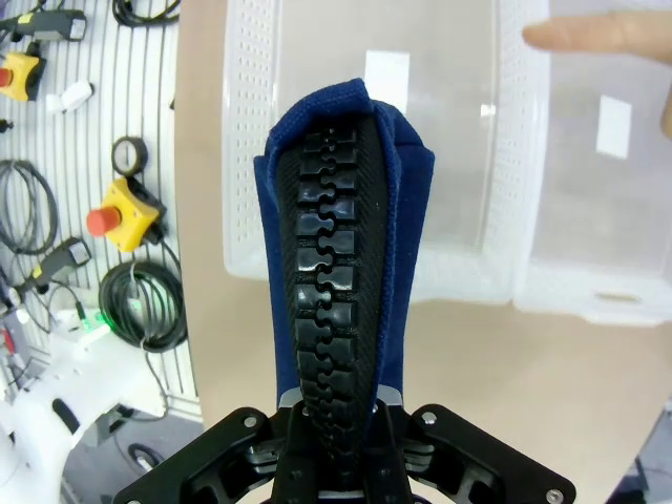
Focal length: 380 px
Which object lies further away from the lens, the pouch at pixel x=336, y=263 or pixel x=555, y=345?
pixel x=555, y=345
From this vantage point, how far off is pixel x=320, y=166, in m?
0.078 m
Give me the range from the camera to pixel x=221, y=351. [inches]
15.7 in
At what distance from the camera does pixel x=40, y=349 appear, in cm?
66.0 cm
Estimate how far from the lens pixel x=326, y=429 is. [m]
0.083 m
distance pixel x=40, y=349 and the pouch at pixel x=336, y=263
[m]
0.910 m
